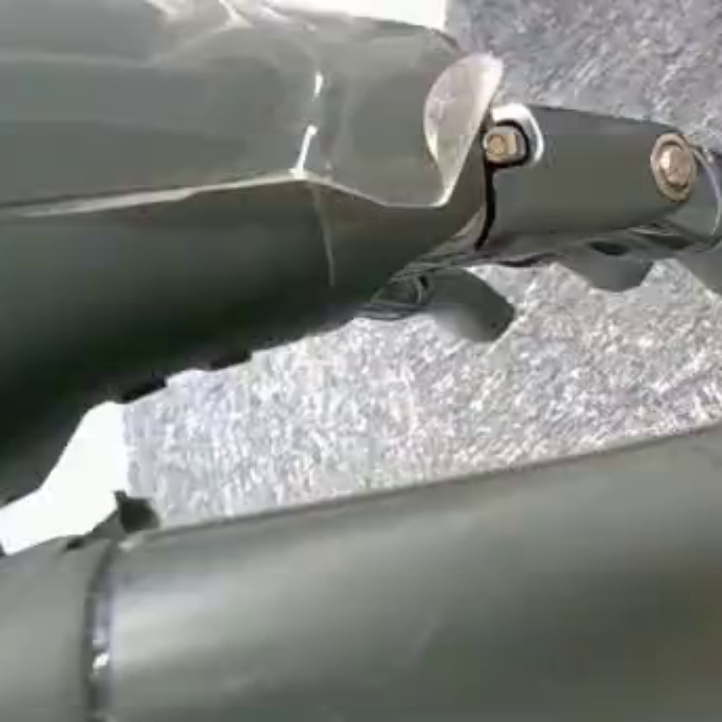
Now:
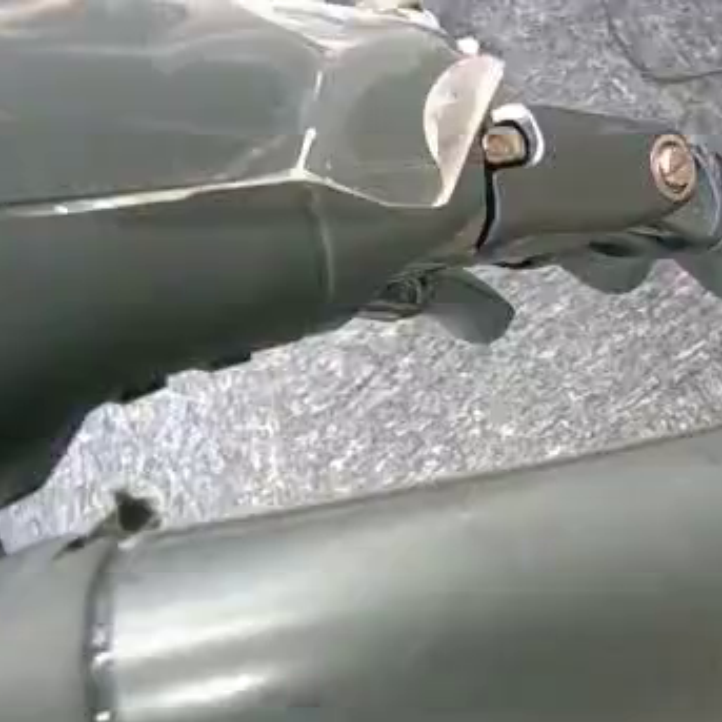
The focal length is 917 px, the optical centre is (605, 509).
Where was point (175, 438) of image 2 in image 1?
[316, 403]
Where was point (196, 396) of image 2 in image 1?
[330, 358]
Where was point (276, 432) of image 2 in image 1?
[411, 381]
